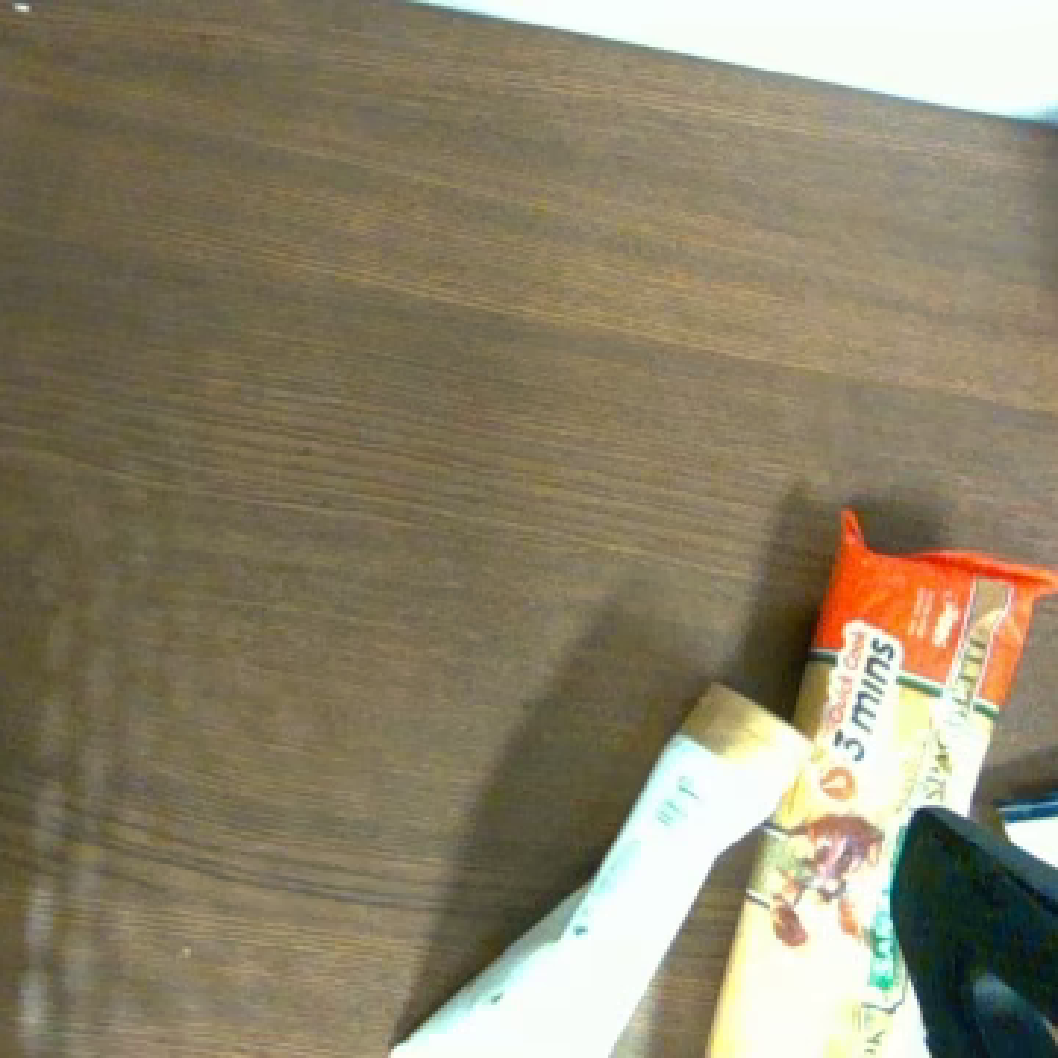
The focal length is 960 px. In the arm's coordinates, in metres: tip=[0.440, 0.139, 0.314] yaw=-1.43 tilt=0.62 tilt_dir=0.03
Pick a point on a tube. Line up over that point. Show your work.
Tube: at (551, 1000)
Going straight down, the gripper lands at: (371, 724)
Error right in the picture ~ 0.073 m
Error up in the picture ~ -0.106 m
Picture right, in the arm's axes = (cos(yaw), sin(yaw)) = (cos(-1.43), sin(-1.43)) = (0.140, -0.990)
Picture up, in the arm's axes = (-sin(yaw), cos(yaw)) = (0.990, 0.140)
Move = error right * picture right + error up * picture up = 0.073 * (0.140, -0.990) + (-0.106) * (0.990, 0.140) = (-0.095, -0.087) m
Target = tip + move = (0.440, 0.139) + (-0.095, -0.087) = (0.345, 0.052) m
Distance to move = sqrt((-0.095)**2 + (-0.087)**2) = 0.129 m
Lined up before moving (within 0.02 m)? 0.129 >= 0.02, so no
